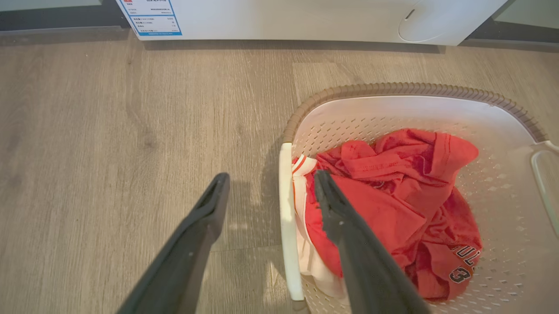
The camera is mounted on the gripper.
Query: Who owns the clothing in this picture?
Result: The photo can't tell me that.
Query: Which is farther out, the point at (410, 107) or the point at (324, 32)?
Result: the point at (324, 32)
Query: Can you tell how far the point at (414, 10) is from the camera, in meters? A rough figure will do.
Result: 0.33m
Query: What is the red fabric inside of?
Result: A light plastic basket.
Query: how far away is the point at (412, 161) from the camera in this shot
Give it in meters. A rough figure will do.
Result: 0.27m
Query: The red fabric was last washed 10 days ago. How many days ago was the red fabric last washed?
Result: 10 days ago.
Query: Which is more close to camera, the white washing machine near (284, 18) or the point at (389, 202)?
Result: the point at (389, 202)
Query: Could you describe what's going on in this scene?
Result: Two dark gripper fingers reach in over a light plastic basket holding crumpled red fabric with some white parts. The basket stands on a wood-look floor. A white appliance-like object with a blue and white label runs along the top of the view.
